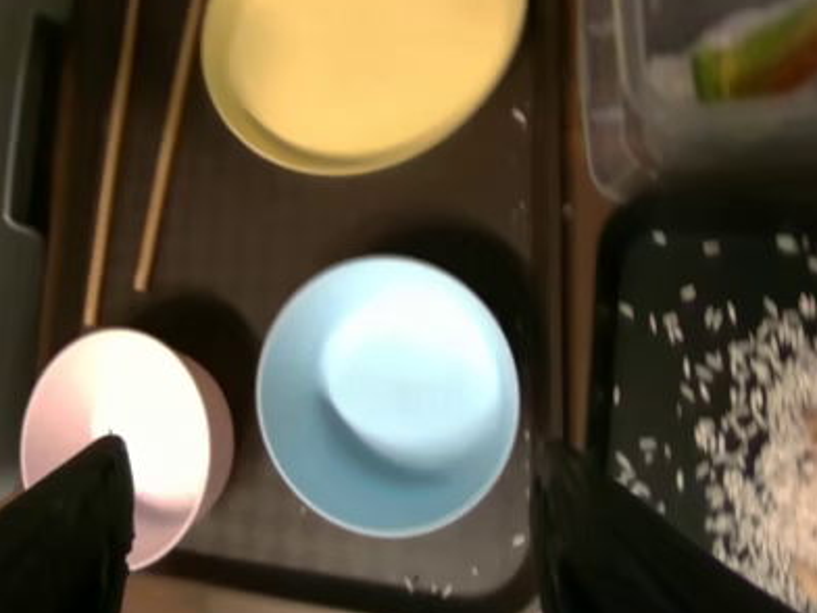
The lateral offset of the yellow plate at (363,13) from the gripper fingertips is 21 mm to the right.
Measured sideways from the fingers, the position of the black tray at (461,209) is 69 mm to the right.
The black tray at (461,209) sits 346 mm from the camera.
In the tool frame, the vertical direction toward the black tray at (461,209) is down.
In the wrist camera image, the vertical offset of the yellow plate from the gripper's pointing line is 33 mm up.
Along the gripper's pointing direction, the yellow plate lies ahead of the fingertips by 333 mm.
